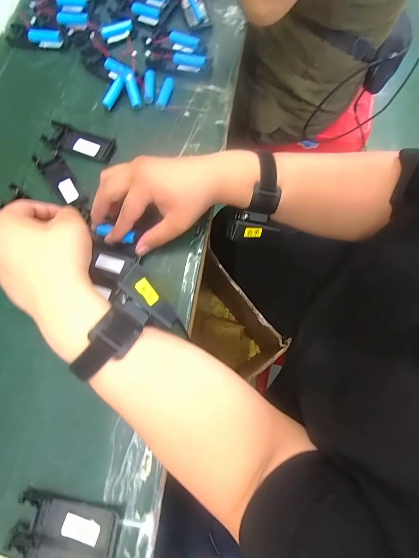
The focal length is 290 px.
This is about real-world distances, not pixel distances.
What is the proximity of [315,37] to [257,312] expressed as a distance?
1.715ft

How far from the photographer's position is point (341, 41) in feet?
1.749

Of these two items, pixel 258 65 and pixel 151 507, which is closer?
pixel 151 507

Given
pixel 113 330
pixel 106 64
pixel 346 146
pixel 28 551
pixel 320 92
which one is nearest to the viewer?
pixel 113 330

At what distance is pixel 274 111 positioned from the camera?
2.192 ft

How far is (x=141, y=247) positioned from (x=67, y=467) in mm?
253

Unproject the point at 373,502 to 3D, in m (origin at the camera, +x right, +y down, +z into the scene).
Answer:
(0.104, 0.141, 0.181)

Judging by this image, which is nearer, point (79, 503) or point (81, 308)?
point (81, 308)

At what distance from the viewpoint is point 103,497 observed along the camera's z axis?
0.292 m

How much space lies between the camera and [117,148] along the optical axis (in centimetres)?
42.5

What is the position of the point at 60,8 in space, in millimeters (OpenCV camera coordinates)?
(-252, -460, 488)

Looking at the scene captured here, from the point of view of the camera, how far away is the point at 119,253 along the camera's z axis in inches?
14.46

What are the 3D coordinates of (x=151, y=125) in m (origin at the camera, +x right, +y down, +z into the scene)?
(-0.086, -0.229, 0.428)

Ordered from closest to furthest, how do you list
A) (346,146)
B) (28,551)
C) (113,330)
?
(113,330), (28,551), (346,146)

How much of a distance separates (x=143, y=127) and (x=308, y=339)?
1.264ft

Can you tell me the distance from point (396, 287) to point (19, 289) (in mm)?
343

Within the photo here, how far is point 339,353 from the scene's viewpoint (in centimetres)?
29.5

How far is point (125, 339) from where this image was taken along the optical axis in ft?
0.809

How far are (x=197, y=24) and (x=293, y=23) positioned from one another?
199 mm

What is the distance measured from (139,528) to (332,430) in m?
0.214

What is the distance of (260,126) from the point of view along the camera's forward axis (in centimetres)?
69.8

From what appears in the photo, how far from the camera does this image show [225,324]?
1.016 meters

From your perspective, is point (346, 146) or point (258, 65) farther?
point (346, 146)
